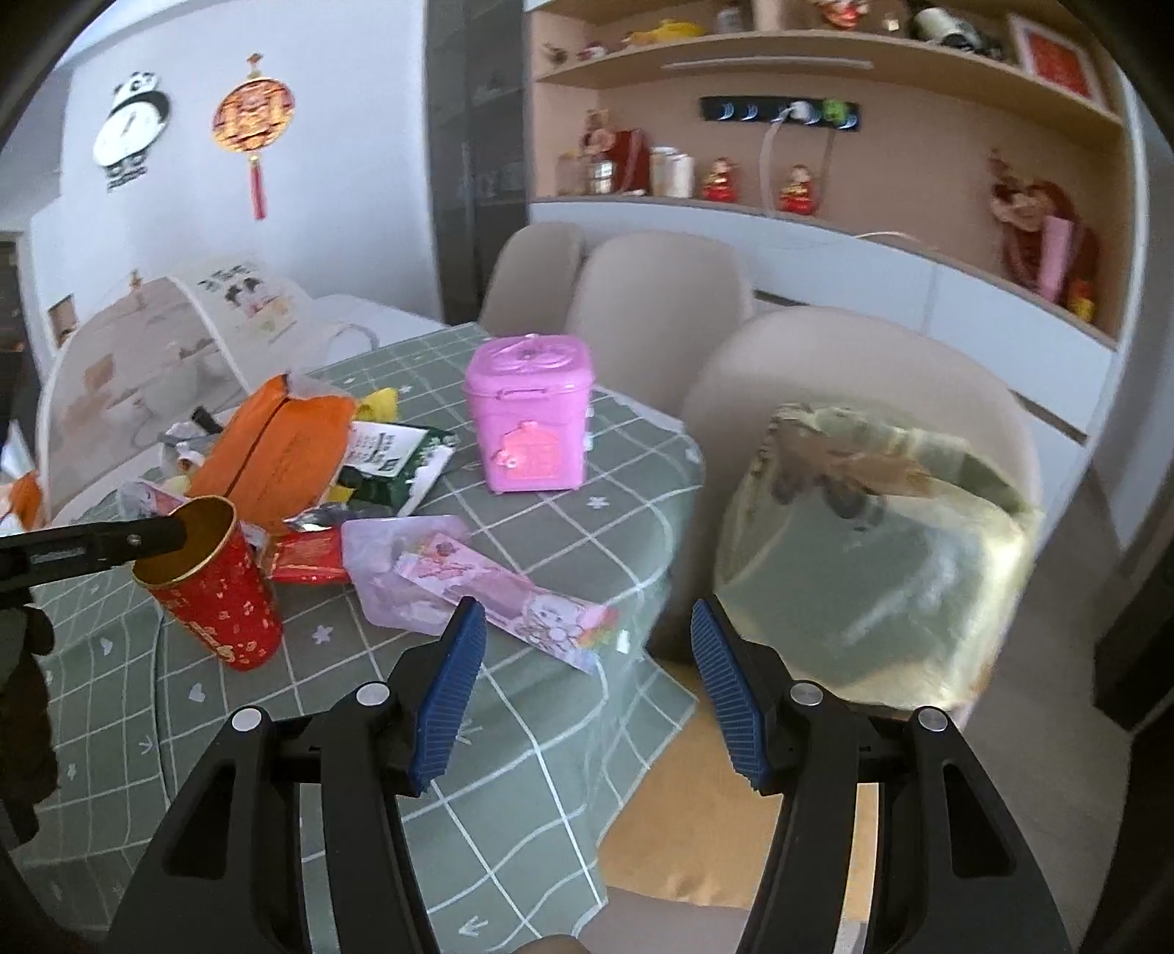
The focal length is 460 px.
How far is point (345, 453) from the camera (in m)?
0.292
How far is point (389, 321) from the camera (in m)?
0.737
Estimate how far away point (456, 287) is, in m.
1.940
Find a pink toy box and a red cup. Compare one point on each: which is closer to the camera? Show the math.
Pink toy box: pixel (527, 389), depth ≈ 26.8 cm
Red cup: pixel (210, 584), depth ≈ 15.8 cm
Compare the depths: 15.8 < 26.8
Answer: red cup
